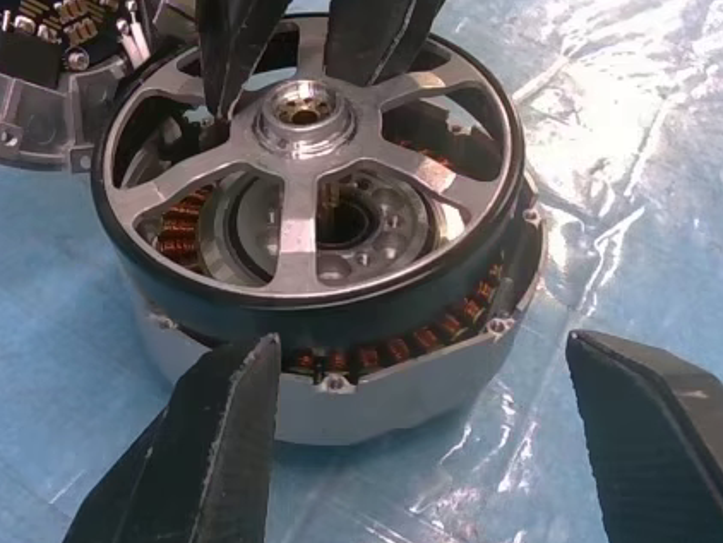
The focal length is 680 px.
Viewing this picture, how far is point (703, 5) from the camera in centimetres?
32.2

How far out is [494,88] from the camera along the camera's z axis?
0.467 ft

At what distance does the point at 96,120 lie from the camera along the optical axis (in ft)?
0.463

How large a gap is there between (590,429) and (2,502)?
0.110m

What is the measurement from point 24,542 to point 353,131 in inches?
3.99

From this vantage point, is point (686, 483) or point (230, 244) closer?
point (686, 483)

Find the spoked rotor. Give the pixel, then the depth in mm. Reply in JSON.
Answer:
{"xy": [307, 170], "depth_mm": 130}

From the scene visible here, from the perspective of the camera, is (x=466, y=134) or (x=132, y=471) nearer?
(x=132, y=471)

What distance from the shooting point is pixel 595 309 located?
185 millimetres

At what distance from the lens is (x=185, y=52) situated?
150 mm

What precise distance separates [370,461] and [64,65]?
0.341 feet

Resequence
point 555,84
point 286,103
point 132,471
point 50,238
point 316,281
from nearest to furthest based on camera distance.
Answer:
point 132,471, point 316,281, point 286,103, point 50,238, point 555,84

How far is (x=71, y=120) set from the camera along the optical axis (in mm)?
137

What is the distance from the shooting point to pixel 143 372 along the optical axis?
149 mm

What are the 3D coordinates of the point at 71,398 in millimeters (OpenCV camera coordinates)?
(-63, 28, 143)

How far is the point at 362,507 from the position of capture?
0.137m

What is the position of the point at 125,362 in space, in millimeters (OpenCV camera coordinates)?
(-54, 21, 150)

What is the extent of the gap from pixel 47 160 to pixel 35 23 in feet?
0.086
